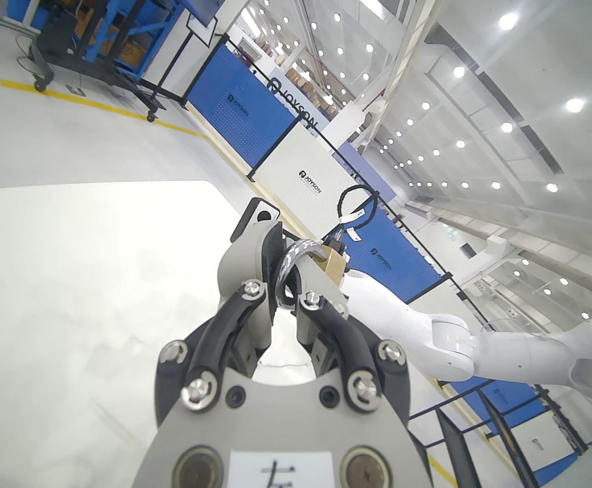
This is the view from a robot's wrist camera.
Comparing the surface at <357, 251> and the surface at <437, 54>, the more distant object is the surface at <437, 54>.
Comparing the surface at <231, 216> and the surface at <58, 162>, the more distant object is the surface at <58, 162>.
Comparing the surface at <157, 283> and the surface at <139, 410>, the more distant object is the surface at <157, 283>.
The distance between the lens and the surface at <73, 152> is 1.216 meters.
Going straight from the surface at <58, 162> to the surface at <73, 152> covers 0.148 meters.
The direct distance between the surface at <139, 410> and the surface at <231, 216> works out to 0.520 meters.
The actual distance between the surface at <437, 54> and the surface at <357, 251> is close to 4.684 meters.
